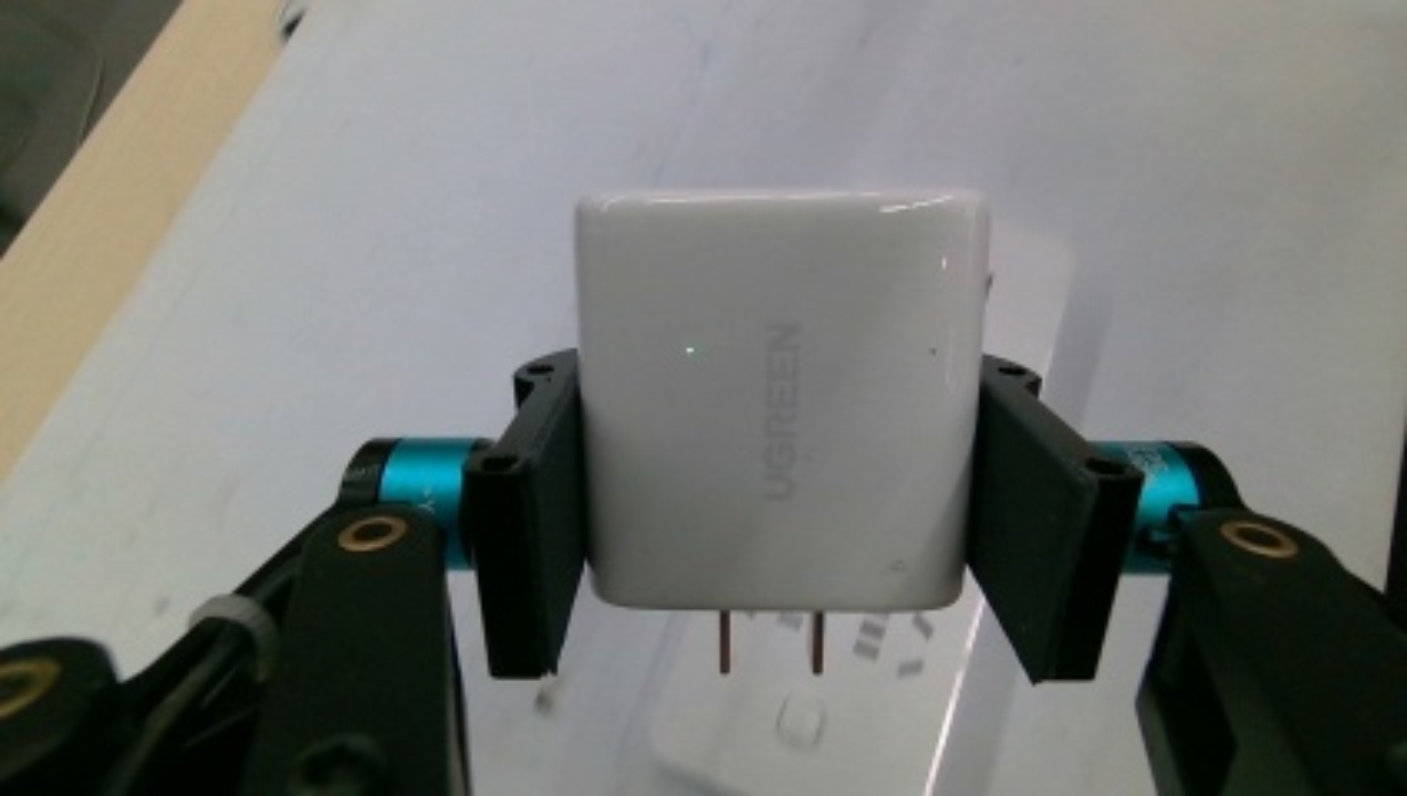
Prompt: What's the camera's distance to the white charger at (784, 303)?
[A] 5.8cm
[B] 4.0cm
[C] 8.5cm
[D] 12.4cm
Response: [C]

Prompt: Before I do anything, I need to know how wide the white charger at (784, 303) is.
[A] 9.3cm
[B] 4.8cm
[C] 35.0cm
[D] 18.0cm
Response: [B]

